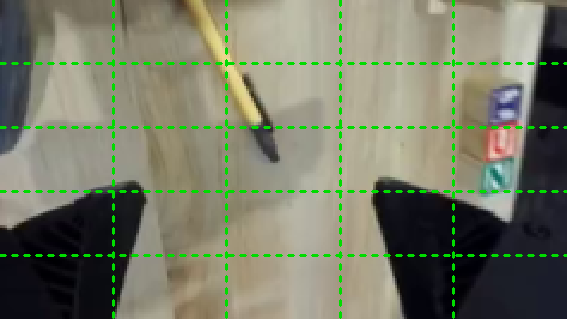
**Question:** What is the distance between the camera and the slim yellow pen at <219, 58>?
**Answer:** 0.308 m.

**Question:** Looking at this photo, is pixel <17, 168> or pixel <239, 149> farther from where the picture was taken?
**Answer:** Probably pixel <239, 149>.

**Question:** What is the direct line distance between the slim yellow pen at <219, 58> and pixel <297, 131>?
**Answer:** approx 0.080 m

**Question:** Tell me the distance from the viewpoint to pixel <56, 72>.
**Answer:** 0.282 m from the camera.

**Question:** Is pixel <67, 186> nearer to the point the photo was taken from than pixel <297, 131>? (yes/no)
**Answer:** yes

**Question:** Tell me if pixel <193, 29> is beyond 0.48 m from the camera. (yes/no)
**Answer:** no

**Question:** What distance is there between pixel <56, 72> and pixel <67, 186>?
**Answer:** They're about 0.071 m apart.

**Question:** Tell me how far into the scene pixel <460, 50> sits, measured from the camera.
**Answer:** Close to 0.385 m.

